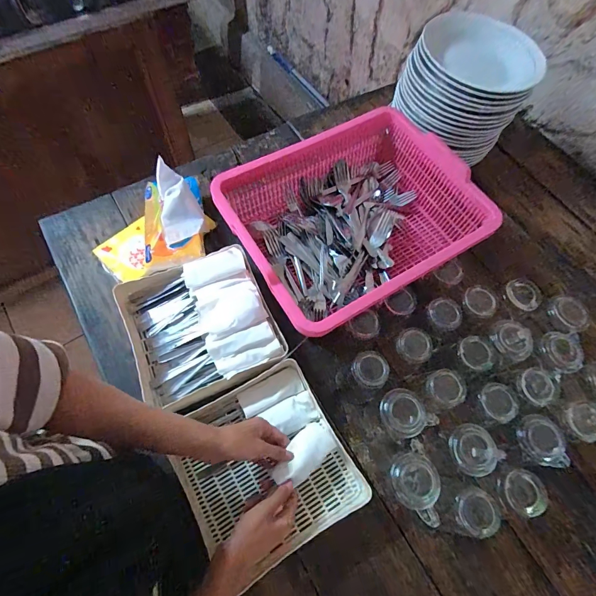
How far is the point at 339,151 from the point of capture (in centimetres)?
66.6

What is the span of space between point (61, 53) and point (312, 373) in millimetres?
838

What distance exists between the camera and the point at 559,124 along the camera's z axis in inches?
32.73

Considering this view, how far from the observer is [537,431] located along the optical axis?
1.541 feet

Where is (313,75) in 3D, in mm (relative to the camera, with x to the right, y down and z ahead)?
(69, -997, 1572)

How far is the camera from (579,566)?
0.48 metres

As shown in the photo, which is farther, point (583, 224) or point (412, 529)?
point (583, 224)

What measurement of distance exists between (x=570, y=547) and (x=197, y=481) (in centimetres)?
52.9

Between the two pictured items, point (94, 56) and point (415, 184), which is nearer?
point (415, 184)

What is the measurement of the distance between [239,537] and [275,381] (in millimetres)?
203

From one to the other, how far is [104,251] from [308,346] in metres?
0.39

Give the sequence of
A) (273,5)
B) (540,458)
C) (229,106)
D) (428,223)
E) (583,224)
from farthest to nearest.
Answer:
(229,106)
(273,5)
(583,224)
(428,223)
(540,458)

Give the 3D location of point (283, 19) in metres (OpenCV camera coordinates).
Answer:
(-0.064, -1.214, 1.528)

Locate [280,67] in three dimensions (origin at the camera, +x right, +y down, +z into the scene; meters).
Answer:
(-0.081, -1.076, 1.635)

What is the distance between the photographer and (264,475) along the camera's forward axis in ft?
1.54

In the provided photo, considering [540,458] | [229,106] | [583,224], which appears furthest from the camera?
[229,106]

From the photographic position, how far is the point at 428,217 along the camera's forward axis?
656 mm

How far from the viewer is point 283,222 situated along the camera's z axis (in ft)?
2.07

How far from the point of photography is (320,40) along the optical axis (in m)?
1.45

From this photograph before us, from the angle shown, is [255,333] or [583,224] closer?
[255,333]

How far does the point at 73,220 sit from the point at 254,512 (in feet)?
1.95

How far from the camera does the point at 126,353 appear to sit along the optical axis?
562 millimetres

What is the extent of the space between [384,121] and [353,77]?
0.89 metres
